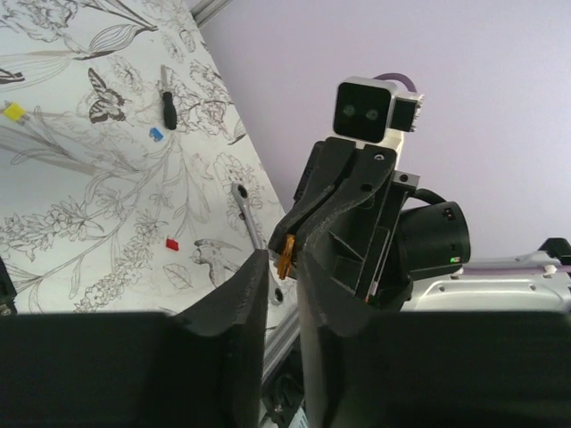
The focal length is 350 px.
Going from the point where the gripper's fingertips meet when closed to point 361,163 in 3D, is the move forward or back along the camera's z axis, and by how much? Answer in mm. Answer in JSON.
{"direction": "forward", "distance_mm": 78}

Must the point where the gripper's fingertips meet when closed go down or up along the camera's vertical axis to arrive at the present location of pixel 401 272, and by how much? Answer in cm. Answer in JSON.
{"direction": "down", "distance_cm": 3.1}

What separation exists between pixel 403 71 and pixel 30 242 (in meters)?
0.688

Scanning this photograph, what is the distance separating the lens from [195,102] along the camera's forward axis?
2.158ft

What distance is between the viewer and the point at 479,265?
1.208 ft

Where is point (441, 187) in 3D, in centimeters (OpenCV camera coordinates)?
(33.2, -5.9, 74.5)

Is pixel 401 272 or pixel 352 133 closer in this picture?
pixel 352 133

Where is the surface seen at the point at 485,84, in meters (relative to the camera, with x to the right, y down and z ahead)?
(0.386, -0.253, 0.669)

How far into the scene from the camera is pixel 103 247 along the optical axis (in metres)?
0.380

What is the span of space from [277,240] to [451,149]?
2.226 feet

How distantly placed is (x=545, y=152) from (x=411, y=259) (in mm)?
576

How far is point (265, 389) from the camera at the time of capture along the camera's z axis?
49.6cm

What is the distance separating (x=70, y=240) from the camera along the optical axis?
351 millimetres

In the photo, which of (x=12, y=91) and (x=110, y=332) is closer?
(x=110, y=332)

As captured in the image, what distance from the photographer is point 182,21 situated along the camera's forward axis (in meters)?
0.734

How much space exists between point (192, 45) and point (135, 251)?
51.0 cm

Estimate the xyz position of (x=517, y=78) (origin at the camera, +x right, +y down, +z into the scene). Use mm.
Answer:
(436, -257, 652)

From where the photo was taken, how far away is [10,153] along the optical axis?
13.18 inches

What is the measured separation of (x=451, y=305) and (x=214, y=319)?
339 millimetres

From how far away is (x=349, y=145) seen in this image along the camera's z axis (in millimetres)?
239

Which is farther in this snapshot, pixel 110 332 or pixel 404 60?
pixel 404 60

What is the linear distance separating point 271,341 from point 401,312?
1.873 ft

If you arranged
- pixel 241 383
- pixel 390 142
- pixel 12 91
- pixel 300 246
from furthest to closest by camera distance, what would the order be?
pixel 12 91
pixel 390 142
pixel 300 246
pixel 241 383

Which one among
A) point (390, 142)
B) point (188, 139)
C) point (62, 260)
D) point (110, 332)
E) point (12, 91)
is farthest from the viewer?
point (188, 139)

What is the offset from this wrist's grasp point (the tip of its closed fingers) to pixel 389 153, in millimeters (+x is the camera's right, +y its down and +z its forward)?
(75, -59, 81)

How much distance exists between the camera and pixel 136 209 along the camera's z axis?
1.438 ft

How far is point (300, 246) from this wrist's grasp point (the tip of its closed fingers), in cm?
1.3
